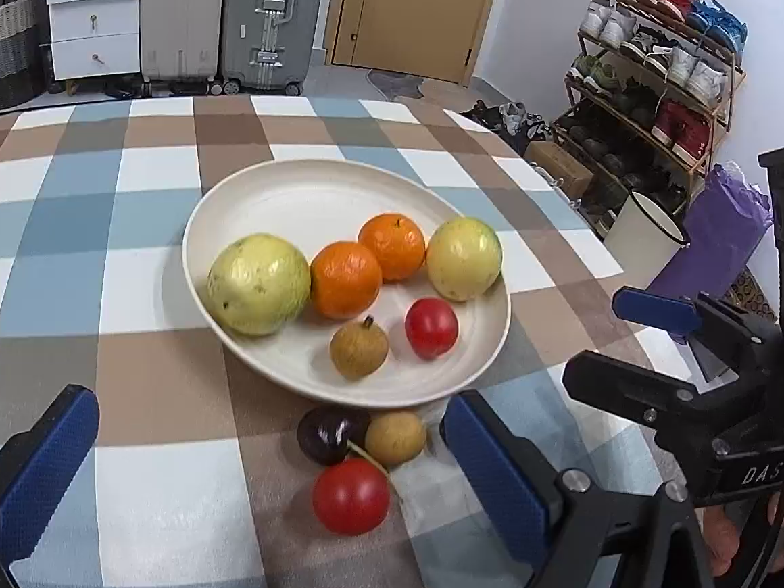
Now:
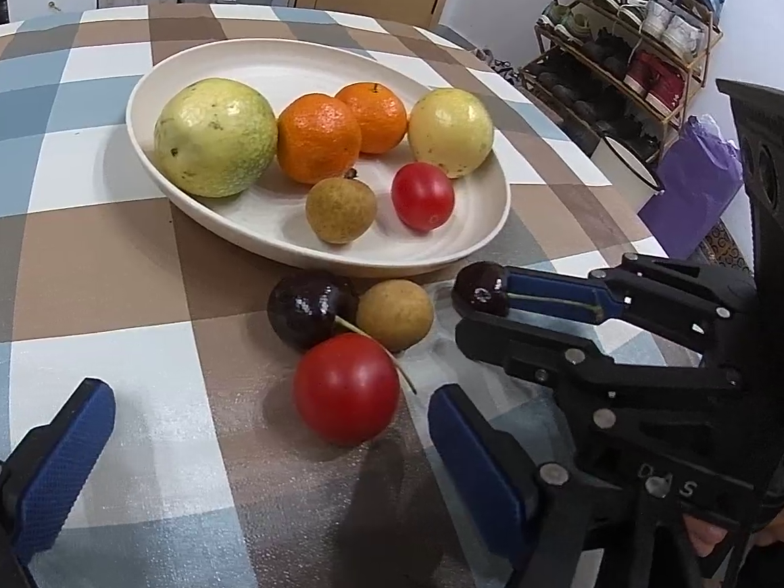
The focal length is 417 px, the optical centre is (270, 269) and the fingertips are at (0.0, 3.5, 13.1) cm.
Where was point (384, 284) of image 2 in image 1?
[388, 416]
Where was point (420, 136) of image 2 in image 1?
[434, 267]
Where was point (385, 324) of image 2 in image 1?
[385, 449]
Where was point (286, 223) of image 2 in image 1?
[315, 356]
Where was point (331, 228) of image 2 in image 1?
[348, 372]
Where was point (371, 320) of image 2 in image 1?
[375, 445]
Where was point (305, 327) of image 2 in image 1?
[325, 449]
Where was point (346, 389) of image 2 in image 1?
[349, 501]
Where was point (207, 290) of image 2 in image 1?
[251, 414]
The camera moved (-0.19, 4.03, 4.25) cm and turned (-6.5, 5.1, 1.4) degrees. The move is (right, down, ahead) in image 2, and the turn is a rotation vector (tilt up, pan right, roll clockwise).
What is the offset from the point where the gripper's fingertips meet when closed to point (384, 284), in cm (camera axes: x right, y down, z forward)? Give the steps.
Match in image 1: (388, 416)
Lens distortion: too large to triangulate
Depth by eye ≈ 14.4 cm
Right of the camera = (x − centre x) × depth ÷ focal length = (384 − 270) × 14.4 ÷ 417 = 3.9 cm
Down from the camera = (y − centre y) × depth ÷ focal length = (284 − 269) × 14.4 ÷ 417 = 0.5 cm
Offset = (right, down, depth) − fingertips = (3.9, 0.5, 14.4) − (0.0, 3.5, 13.1) = (3.9, -3.0, 1.3) cm
Would closing now pinch that exact spot? no
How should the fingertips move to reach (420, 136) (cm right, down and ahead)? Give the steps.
Match in image 1: (434, 267)
Lens distortion: too large to triangulate
Depth by eye ≈ 20.4 cm
Right of the camera ≈ 8.0 cm
Down from the camera ≈ -7.1 cm
Offset = (right, down, depth) − fingertips = (8.0, -7.1, 20.4) − (0.0, 3.5, 13.1) = (8.0, -10.6, 7.3) cm
Would closing now pinch that exact spot? no
